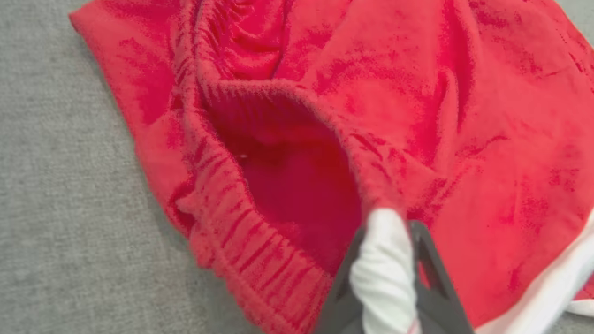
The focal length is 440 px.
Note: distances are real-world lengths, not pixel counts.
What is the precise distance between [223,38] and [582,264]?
16.0cm

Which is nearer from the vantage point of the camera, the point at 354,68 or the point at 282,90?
the point at 282,90

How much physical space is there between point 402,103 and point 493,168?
4.5 centimetres

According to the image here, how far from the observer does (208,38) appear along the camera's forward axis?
0.508ft

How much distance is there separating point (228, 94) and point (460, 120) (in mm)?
85

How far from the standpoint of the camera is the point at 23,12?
189mm

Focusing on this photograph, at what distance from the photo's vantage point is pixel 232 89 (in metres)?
0.134

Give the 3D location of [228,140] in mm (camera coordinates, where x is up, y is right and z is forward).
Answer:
(9, -21, 146)

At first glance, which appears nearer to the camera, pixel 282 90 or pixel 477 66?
pixel 282 90

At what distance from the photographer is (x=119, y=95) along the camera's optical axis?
0.170 metres

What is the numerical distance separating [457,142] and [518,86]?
0.300 feet

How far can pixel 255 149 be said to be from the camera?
0.483 feet

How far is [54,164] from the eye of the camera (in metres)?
0.156

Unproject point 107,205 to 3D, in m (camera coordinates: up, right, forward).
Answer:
(-0.013, -0.060, 0.151)

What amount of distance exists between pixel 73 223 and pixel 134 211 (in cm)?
1.8

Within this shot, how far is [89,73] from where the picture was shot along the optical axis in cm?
17.9

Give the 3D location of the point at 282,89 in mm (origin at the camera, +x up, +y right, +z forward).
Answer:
(22, -3, 125)

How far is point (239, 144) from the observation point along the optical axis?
14.6 centimetres

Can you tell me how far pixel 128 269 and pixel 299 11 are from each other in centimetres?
11.2

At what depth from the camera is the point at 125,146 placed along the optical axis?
16.5 cm
